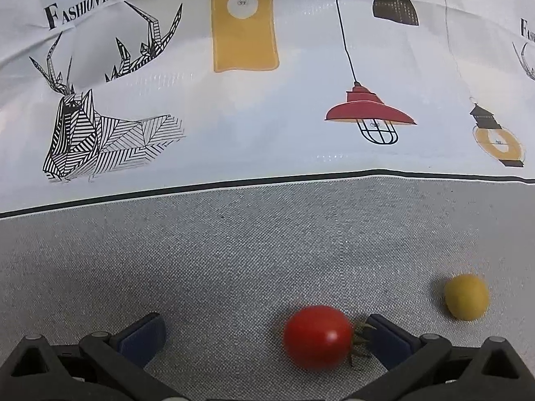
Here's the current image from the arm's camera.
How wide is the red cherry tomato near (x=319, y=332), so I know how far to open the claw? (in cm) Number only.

3.1

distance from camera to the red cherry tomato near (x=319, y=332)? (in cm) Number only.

12.8

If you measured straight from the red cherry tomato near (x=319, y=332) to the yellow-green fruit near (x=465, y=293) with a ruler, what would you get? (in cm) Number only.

8.7

